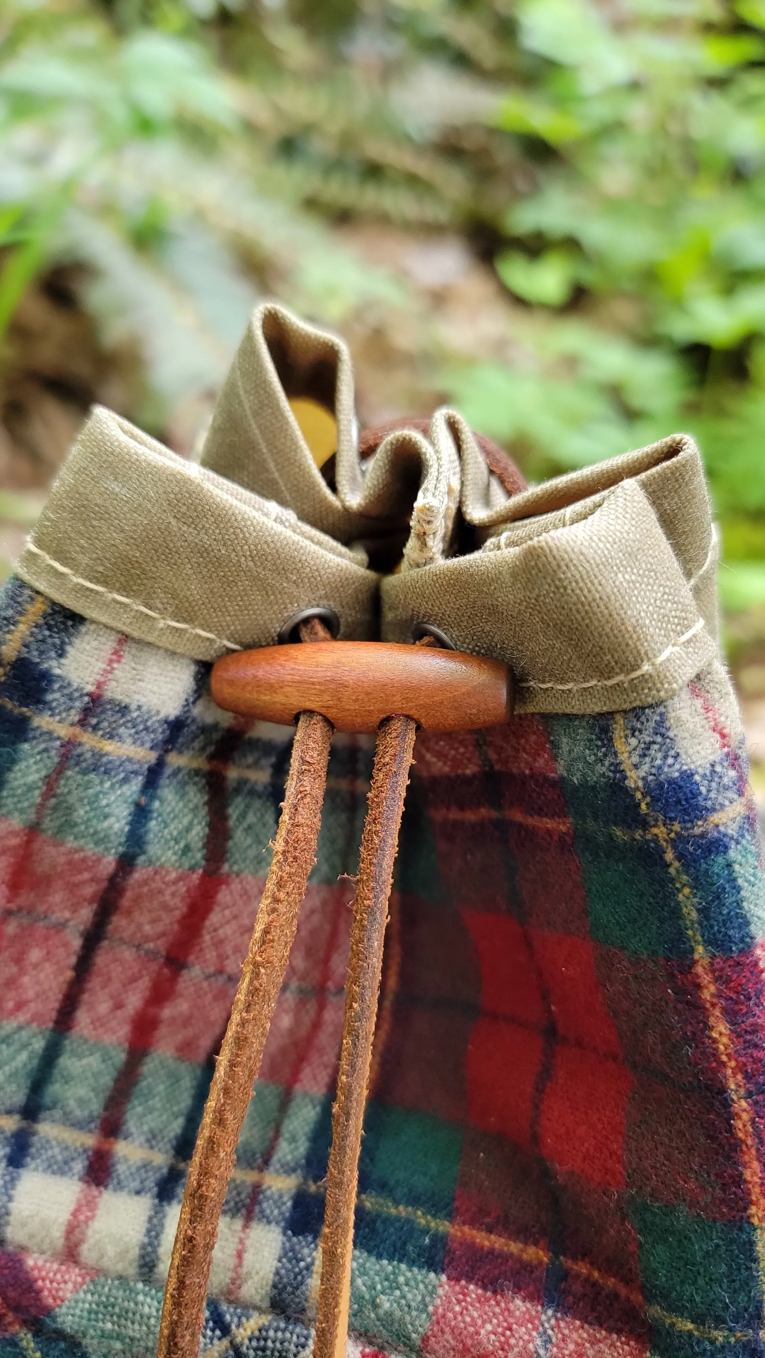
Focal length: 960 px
**Longest side of the wooden bead at pixel x=365, y=685 — how long? Roughly is fine.**
40 mm end to end.

**If I'm looking through this camera, how far away is the wooden bead at pixel x=365, y=685? Roughly is fine.**
Its depth is about 128 mm.

